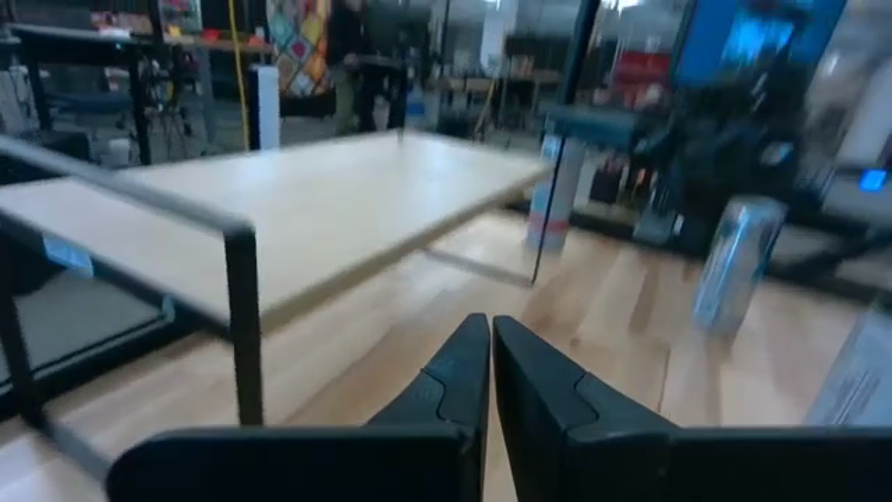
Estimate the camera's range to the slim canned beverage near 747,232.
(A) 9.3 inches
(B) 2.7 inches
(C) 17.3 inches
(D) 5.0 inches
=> C
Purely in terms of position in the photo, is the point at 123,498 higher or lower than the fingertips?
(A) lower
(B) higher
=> A
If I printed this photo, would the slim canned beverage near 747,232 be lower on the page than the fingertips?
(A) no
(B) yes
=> A
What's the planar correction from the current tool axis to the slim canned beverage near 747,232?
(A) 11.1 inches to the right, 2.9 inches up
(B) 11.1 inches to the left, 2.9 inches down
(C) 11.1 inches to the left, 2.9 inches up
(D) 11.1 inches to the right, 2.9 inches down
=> D
